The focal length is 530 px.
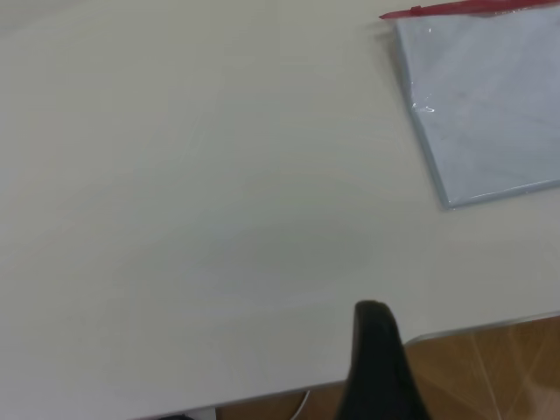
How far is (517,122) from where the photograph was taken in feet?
1.768

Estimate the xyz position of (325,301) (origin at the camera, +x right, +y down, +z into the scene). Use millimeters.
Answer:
(35, 75, 474)

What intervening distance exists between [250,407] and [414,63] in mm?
840

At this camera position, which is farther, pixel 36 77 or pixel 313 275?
pixel 36 77

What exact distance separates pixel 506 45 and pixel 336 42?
18.0 cm

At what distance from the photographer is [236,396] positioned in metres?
0.440

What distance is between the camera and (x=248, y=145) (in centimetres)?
55.2

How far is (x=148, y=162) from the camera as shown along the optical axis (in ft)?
1.800

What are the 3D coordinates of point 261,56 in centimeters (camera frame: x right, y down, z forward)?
(-2.8, -17.9, 60.2)

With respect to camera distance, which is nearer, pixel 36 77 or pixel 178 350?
pixel 178 350

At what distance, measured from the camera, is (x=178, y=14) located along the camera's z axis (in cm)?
63.6

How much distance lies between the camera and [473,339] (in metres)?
1.206

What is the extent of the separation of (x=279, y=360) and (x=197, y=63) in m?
0.343

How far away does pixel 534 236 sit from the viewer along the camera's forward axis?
0.492 metres

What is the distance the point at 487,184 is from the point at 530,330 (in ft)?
2.711

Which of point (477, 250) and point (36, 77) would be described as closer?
point (477, 250)

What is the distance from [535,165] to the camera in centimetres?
51.9

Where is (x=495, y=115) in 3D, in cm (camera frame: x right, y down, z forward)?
(21.1, -10.2, 54.4)

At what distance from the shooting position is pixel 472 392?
3.800ft

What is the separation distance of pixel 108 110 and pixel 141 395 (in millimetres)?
302

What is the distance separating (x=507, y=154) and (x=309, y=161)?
19.2 centimetres
